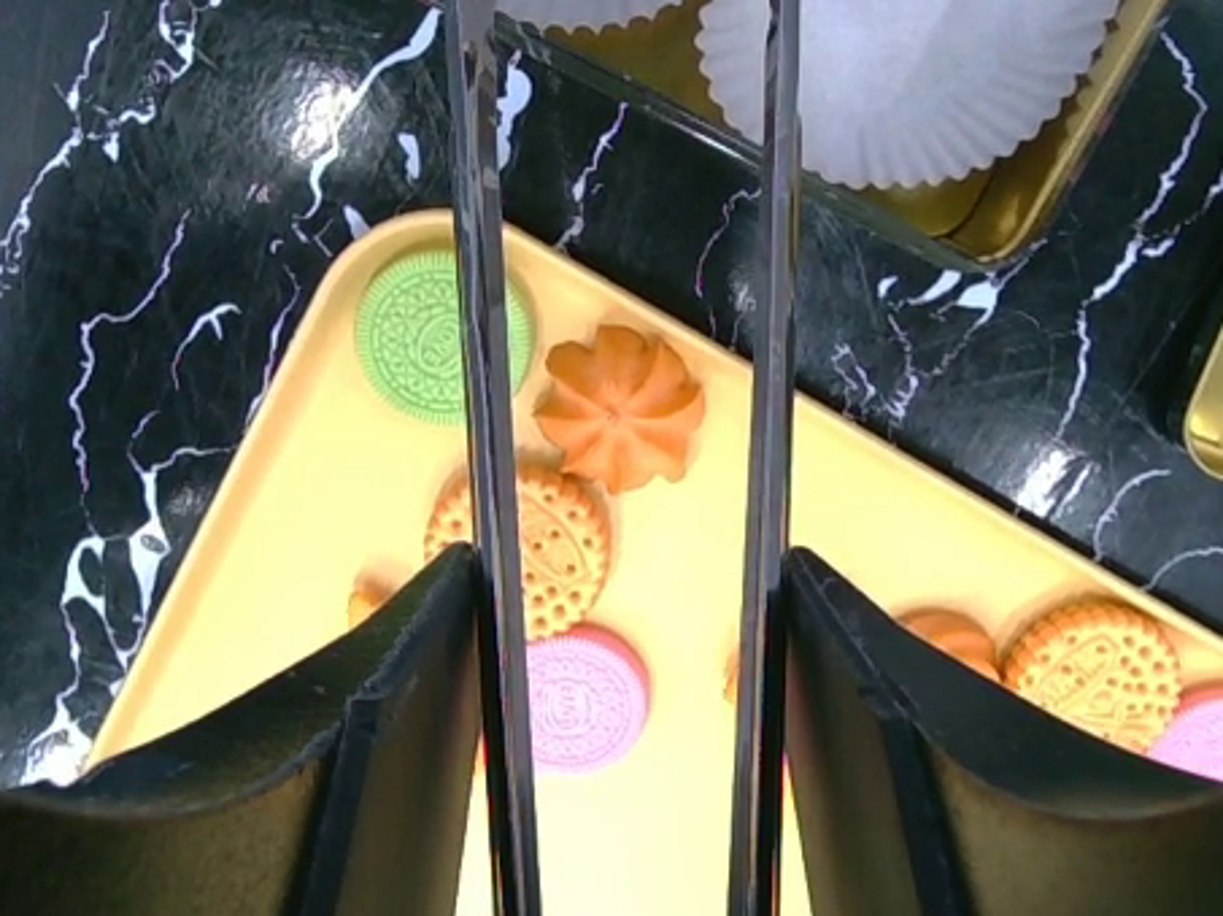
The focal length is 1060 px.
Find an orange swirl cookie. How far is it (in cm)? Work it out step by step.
Location: (1094, 660)
Opposite edges: (1031, 630), (1175, 703)
Apparent size = sqrt((1175 - 1031)**2 + (703 - 630)**2) = 161 px
Real size ~ 4.6 cm
Depth = focal length * real size / apparent size = 1060 * 4.6 / 161 = 30.3 cm
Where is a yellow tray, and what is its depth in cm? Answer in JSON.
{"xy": [325, 498], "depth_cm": 27.9}
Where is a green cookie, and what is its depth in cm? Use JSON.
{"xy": [409, 309], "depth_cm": 25.8}
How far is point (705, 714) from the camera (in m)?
0.297
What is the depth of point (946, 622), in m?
0.285
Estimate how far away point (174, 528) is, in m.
0.285
